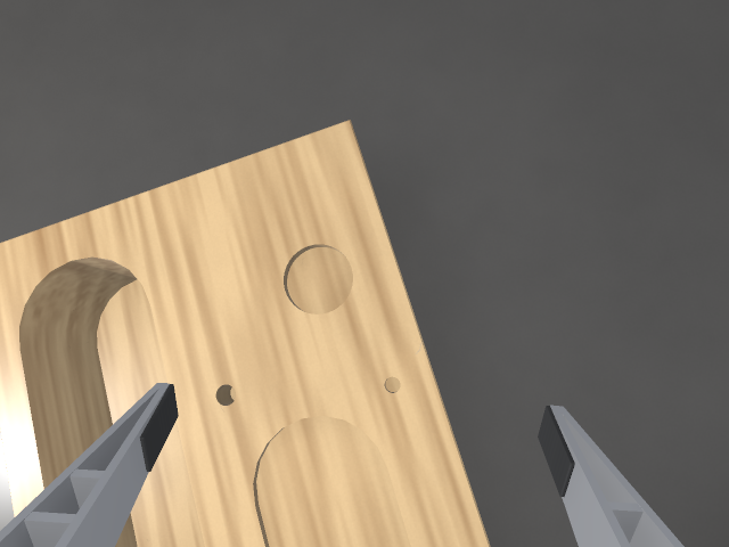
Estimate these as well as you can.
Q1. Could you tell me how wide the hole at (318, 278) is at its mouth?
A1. 1 inch

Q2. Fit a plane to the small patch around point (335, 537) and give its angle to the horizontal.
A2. 0 degrees

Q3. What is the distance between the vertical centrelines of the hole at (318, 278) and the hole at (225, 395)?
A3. 2 inches

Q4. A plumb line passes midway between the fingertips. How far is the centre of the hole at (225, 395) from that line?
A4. 2 inches

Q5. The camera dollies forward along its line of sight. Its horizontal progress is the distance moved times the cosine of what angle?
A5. 79 degrees

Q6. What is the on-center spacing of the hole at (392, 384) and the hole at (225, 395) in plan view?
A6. 2 inches

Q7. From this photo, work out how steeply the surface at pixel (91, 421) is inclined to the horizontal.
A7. 90 degrees

